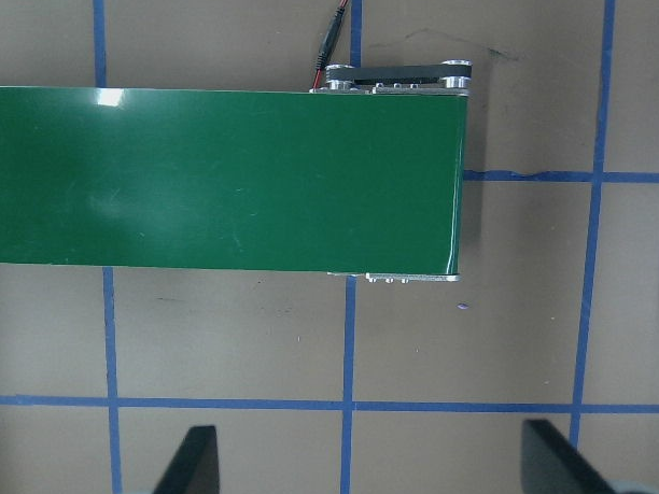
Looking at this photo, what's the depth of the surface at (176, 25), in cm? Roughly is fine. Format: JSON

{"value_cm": 47}

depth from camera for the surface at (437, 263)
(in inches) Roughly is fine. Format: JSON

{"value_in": 17}

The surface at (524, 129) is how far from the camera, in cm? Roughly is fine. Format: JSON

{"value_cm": 48}

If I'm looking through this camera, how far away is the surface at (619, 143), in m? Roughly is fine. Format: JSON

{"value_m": 0.49}

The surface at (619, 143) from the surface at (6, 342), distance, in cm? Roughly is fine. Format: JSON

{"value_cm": 65}

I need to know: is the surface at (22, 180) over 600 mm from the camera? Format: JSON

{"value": false}

